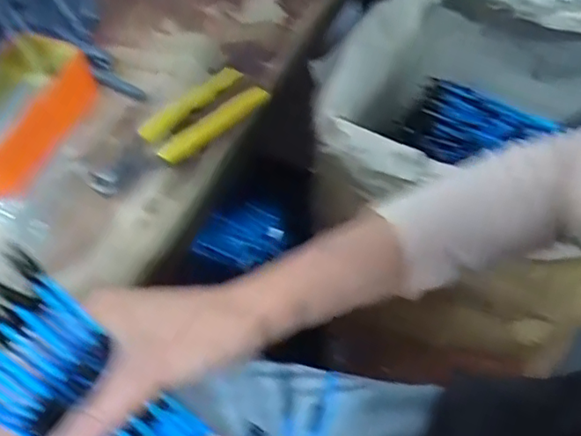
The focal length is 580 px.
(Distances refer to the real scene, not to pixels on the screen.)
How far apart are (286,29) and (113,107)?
0.186 metres

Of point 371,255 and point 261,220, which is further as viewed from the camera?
point 261,220

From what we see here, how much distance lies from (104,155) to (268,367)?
0.225 meters

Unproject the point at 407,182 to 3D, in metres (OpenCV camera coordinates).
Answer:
(0.103, -0.031, 0.510)

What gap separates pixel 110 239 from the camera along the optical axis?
42.8cm

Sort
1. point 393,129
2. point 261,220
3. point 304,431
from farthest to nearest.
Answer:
1. point 261,220
2. point 393,129
3. point 304,431

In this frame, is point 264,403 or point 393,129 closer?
point 264,403

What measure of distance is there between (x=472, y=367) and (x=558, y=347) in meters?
0.106

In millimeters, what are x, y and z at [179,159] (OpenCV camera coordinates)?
(-91, -48, 475)

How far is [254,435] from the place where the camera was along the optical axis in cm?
41.0

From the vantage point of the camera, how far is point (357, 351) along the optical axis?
0.742m

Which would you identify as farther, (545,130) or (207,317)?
(545,130)

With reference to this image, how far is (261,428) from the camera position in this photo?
41.7 centimetres

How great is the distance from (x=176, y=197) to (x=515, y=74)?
21.21 inches

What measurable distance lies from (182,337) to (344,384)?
0.654 ft

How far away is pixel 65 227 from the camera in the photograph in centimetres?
45.5

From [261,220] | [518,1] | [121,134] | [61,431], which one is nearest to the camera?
[61,431]

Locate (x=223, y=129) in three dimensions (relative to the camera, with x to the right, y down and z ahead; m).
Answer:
(-0.057, -0.074, 0.487)

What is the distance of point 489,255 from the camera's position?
0.374 m

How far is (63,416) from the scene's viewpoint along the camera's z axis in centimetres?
28.3

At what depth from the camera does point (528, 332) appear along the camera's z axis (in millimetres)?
612

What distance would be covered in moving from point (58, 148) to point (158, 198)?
115 millimetres

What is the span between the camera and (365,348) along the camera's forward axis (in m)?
0.735
